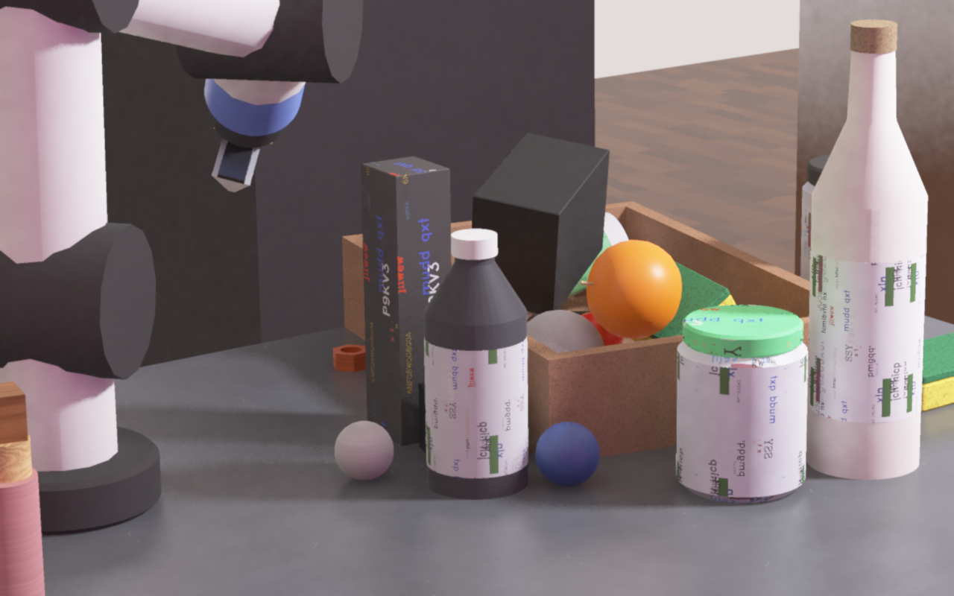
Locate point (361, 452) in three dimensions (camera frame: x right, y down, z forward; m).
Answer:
(-0.077, 0.103, 1.815)

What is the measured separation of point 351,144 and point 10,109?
144.1cm

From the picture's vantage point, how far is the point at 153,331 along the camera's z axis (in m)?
3.34

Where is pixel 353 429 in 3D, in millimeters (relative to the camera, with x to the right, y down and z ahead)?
(-82, 88, 1823)

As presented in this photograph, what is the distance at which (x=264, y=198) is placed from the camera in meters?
3.08

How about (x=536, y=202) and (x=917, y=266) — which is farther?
(x=536, y=202)

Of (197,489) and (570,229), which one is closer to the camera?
(197,489)

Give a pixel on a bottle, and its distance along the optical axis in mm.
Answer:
[867, 281], 1788 mm

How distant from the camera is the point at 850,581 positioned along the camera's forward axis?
1.65m

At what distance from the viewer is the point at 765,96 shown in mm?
7431

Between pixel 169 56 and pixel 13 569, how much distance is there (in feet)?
5.48

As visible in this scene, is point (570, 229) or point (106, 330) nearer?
point (106, 330)

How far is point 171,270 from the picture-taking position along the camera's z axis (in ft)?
10.75

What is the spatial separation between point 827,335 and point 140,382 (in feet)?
1.79

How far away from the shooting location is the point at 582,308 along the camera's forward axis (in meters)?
2.23

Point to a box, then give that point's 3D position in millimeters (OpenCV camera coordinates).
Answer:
(545,217), at (51, -60, 2016)

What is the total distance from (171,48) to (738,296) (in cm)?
125.2

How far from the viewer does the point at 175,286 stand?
327.3 centimetres

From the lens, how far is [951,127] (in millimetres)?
3912
